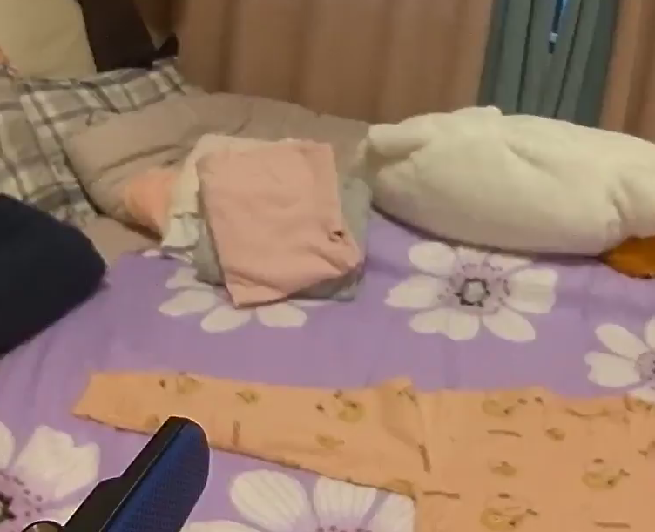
(1) Checking: how far is the spot at (x=268, y=481) from the spot at (x=624, y=50) (millimeters)? A rough figure will do. Spell it out.
Solution: one thousand four hundred twenty-three millimetres
(2) dist the spot at (x=586, y=265) to the spot at (x=481, y=15) (millimeters)? A rough figure will do. Spell it out.
Solution: nine hundred fifty millimetres
(3) Let me check the distance from the spot at (x=119, y=492) to the spot at (x=468, y=295). [millimeters] A rough figure will do. Spell it out.
Solution: seven hundred thirty-three millimetres
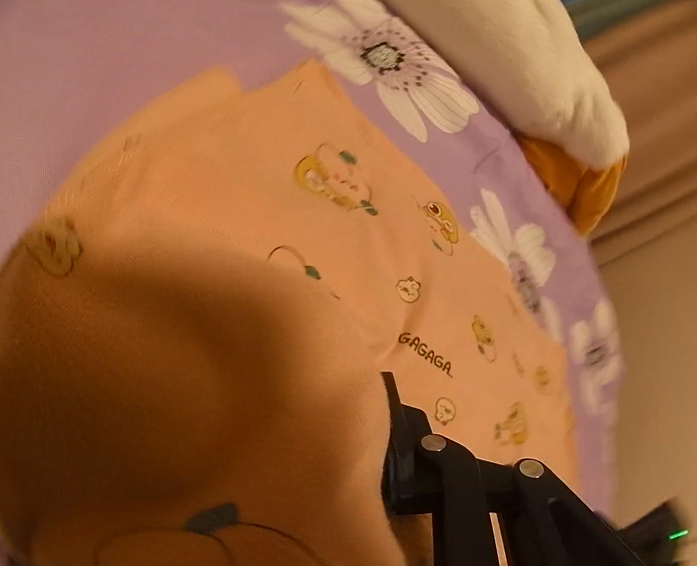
(4) Checking: how far is the spot at (x=527, y=74) from the spot at (x=132, y=323) (millimeters)? A rough figure will do. Spell it out.
Solution: four hundred twenty-five millimetres
(5) dist the spot at (x=435, y=174) to the spot at (x=524, y=286) (millimeters)? A rough figure will do. Spell it out.
Solution: one hundred sixty-four millimetres
(6) Let me check the distance from the spot at (x=208, y=205) to the spot at (x=309, y=251). [millimeters] A rough figure will do. Spell it out.
Solution: forty-four millimetres
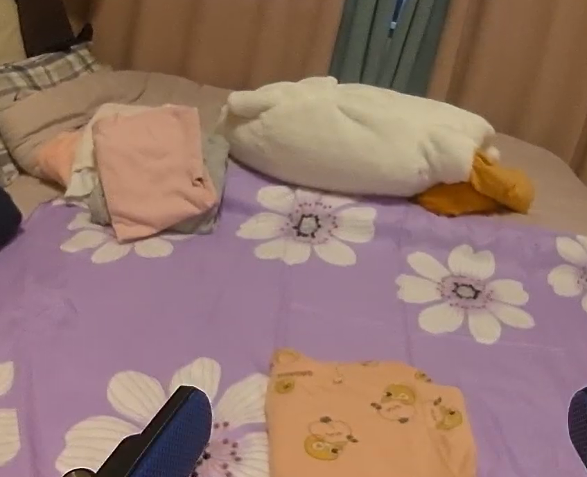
(7) Checking: how far is the spot at (x=460, y=73) from the spot at (x=139, y=160) (millimeters)? A rough figure will do. Spell it out.
Solution: one thousand one hundred eighty-nine millimetres
(8) dist the spot at (x=151, y=98) to the spot at (x=495, y=351) (millimeters)? A rough figure will do. Spell it out.
Solution: one thousand two hundred twenty-six millimetres
(9) Let me check the distance from the spot at (x=535, y=198) to the spot at (x=197, y=5). [millimeters] A rough figure will do. Spell it out.
Solution: one thousand three hundred sixty-six millimetres
